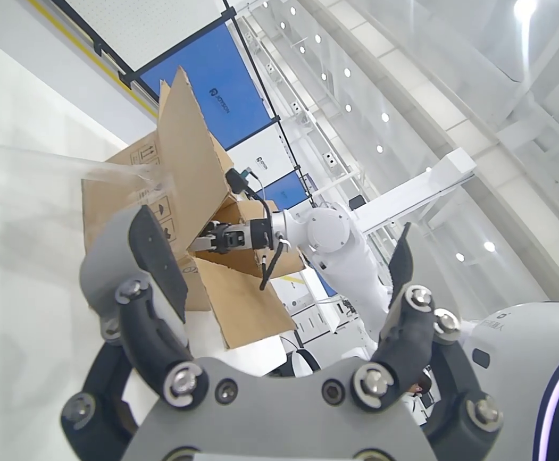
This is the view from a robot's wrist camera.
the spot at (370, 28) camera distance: 5.22 m
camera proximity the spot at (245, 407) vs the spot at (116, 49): the spot at (245, 407)
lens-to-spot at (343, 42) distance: 5.87 m
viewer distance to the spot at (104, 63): 2.03 m
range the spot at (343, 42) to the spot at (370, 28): 0.81 m
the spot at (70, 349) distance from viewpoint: 0.30 m
